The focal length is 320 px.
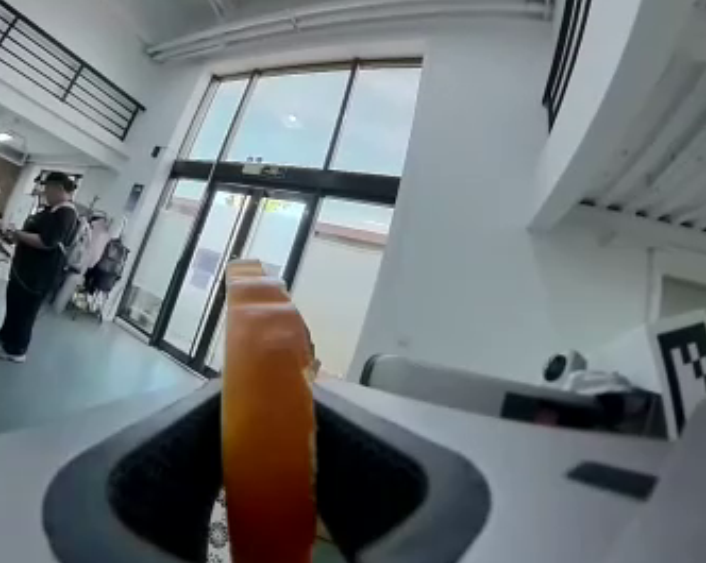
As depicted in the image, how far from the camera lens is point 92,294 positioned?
121.30 inches

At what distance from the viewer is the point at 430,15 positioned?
3078mm

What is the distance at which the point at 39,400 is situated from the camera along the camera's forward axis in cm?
139.0

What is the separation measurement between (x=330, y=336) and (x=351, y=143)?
2.08 metres

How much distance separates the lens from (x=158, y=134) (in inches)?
152.80

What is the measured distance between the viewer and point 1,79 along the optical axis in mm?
1813

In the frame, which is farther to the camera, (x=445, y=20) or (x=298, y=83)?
(x=298, y=83)

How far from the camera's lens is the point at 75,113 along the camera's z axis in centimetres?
294.9

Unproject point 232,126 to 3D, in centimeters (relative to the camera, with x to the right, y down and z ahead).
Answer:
(-157.3, -214.3, 383.7)

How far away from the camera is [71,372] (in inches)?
75.54

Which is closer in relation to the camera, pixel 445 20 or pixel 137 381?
pixel 137 381

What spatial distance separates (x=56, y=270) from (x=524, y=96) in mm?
4280

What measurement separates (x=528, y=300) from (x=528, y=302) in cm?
1.7

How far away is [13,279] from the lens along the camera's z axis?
1496 mm

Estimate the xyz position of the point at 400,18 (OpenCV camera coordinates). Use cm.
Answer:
(77.3, -303.1, 314.1)

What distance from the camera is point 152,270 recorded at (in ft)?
12.36

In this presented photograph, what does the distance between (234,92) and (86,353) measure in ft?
13.49

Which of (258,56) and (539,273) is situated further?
(258,56)

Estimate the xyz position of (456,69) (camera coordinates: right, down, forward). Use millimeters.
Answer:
(1184, -2095, 2945)

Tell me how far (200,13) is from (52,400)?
19.637ft

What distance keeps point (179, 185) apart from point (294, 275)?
2300mm
